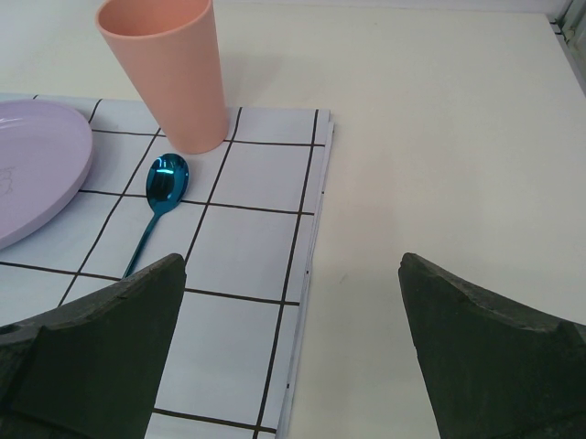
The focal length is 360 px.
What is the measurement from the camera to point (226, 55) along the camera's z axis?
46.5 centimetres

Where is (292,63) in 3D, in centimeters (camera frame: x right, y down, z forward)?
(-0.4, -19.6, 44.7)

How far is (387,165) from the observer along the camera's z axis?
0.339m

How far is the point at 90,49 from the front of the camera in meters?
0.490

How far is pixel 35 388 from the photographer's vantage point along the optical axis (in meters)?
0.063

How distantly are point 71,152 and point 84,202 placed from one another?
6.5cm

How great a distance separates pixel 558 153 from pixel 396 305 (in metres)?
0.233

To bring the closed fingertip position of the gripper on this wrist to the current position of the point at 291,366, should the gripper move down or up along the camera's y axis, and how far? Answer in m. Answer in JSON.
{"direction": "down", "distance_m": 0.080}

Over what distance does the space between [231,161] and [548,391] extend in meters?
0.318

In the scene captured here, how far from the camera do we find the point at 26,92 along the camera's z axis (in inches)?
17.14

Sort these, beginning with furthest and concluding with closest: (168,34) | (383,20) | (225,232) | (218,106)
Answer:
(383,20)
(218,106)
(225,232)
(168,34)

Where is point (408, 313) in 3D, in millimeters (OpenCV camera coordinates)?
(44, 36, 138)

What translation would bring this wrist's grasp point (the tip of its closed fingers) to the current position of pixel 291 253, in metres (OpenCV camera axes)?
(-0.002, 0.010, 0.136)

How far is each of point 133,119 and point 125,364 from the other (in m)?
0.358

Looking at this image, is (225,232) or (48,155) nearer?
(225,232)

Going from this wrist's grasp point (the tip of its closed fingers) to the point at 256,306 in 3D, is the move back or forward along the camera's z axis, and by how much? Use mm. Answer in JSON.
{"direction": "forward", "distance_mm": 111}

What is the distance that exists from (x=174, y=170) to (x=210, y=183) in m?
0.035

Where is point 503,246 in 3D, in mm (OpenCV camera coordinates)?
(164, 21, 282)

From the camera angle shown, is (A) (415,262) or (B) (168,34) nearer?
(A) (415,262)

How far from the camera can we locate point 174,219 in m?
0.310

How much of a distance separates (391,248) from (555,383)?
226mm

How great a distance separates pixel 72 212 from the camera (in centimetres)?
31.9

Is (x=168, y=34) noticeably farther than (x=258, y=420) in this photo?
Yes

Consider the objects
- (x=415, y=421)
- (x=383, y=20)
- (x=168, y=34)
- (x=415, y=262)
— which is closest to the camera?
(x=415, y=262)

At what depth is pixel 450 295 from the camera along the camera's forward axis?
101 mm

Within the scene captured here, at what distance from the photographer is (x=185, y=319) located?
257mm

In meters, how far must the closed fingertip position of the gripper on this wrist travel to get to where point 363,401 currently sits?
0.128
